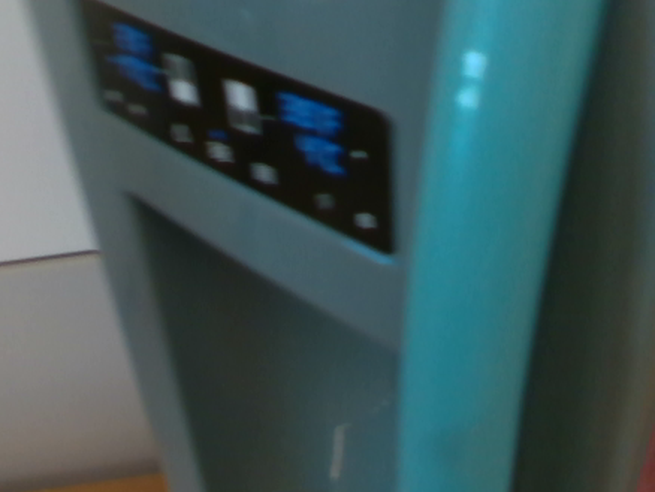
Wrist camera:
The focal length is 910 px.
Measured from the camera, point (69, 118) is 24 centimetres away.
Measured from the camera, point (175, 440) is 30 centimetres away.
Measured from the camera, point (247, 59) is 17 centimetres away.
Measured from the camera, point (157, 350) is 27 centimetres away.
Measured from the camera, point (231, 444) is 30 centimetres away.
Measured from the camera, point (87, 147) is 24 centimetres away.
